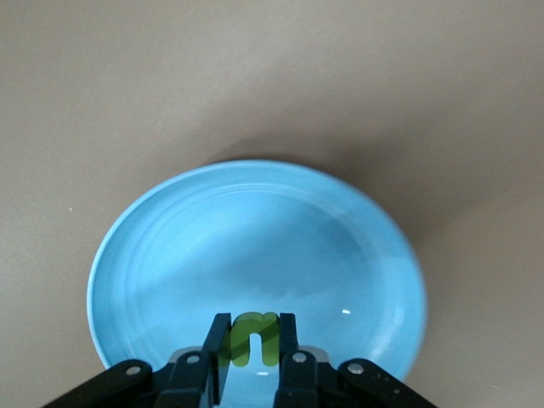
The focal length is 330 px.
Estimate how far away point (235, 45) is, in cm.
17.0
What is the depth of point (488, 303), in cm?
21.5
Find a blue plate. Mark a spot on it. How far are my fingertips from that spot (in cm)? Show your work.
Where the fingertips would meet: at (253, 332), depth: about 16.4 cm
Blue plate: at (236, 238), depth: about 19.6 cm
Ahead = object depth - fingertip depth = 19.6 - 16.4 = 3.2 cm
Right of the fingertips: about -1.2 cm
Down from the fingertips: about -4.4 cm
Straight-line distance = sqrt(ahead^2 + right^2 + down^2) = sqrt(3.2^2 + (-1.2)^2 + (-4.4)^2) = 5.6 cm
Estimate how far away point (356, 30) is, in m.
0.168
